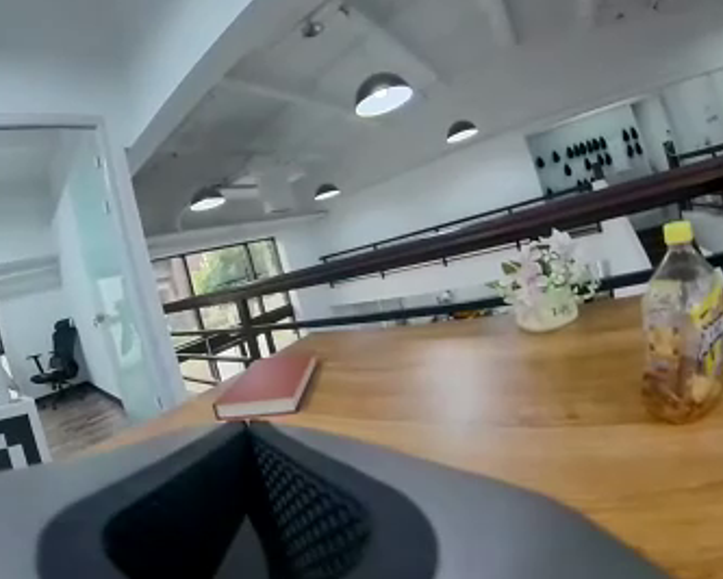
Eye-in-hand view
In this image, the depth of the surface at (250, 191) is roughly 5.08 meters.
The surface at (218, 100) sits 3.78 meters from the camera.
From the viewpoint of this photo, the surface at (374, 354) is 0.81 meters away.
